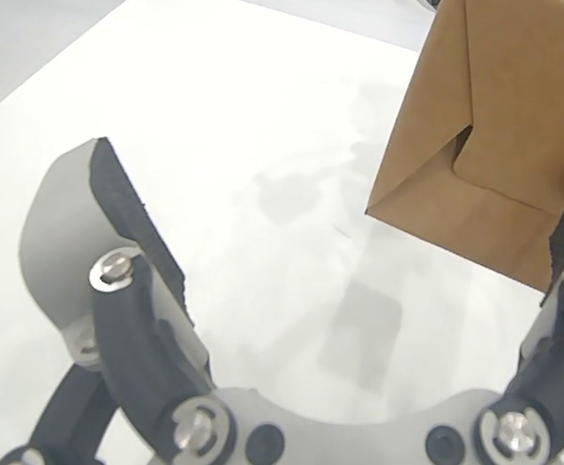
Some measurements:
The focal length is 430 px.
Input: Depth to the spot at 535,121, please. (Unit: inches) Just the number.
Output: 3.9
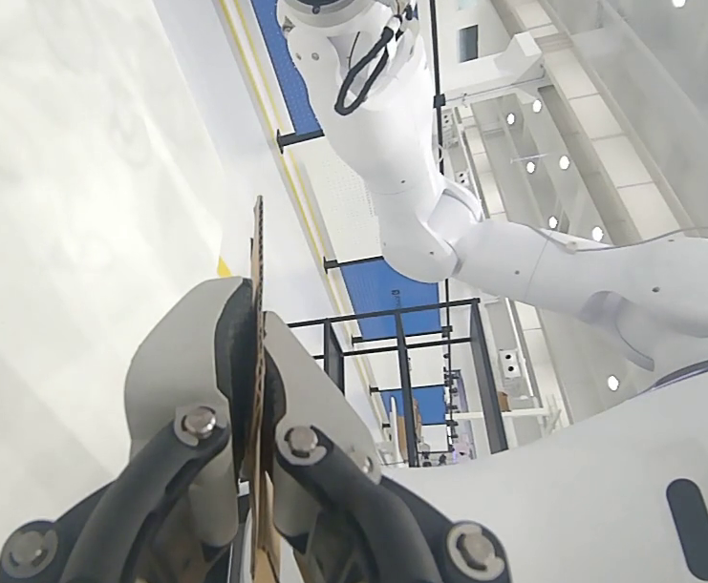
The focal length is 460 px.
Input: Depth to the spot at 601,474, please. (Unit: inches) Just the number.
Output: 16.2
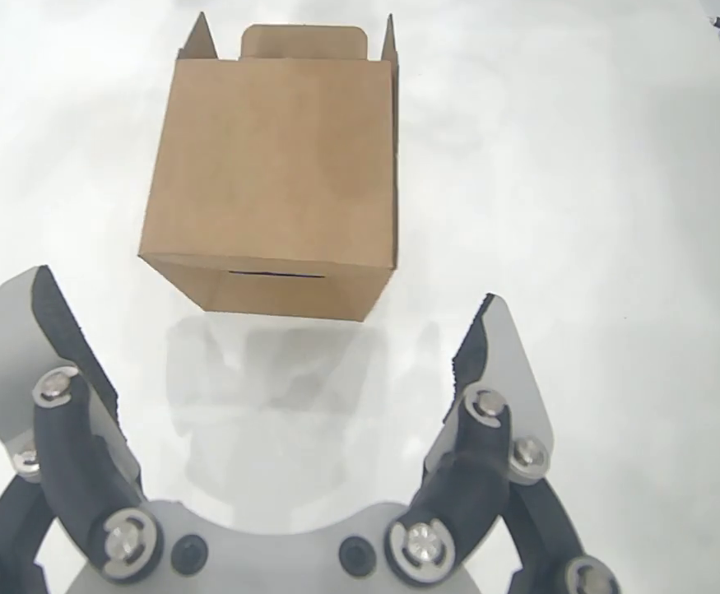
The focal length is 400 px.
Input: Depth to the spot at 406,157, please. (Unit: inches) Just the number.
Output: 8.9
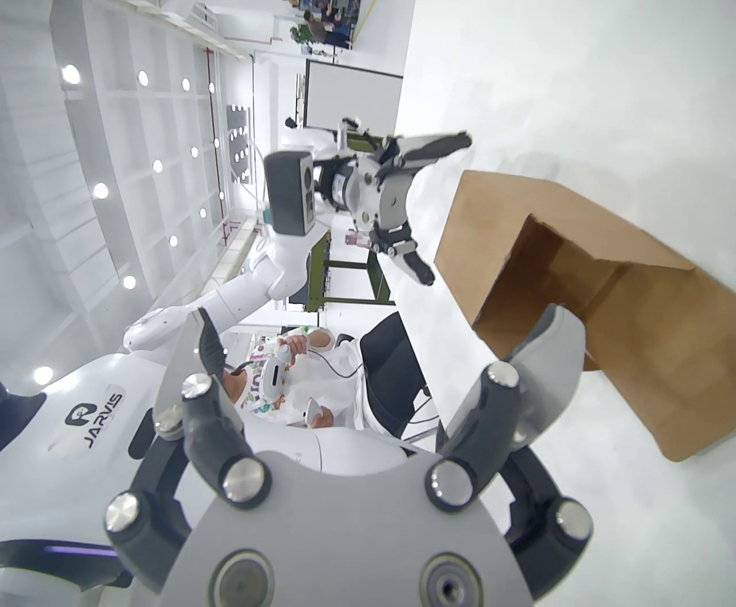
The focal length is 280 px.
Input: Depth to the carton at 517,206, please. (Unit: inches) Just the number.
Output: 5.6
